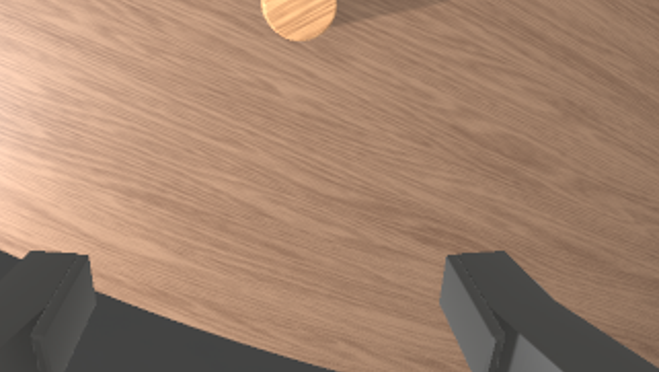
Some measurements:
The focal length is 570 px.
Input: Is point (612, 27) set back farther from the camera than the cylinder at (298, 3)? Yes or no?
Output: Yes
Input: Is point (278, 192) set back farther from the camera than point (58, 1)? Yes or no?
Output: Yes
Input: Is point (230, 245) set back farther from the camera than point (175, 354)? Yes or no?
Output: No
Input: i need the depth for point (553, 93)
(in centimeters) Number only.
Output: 43.6
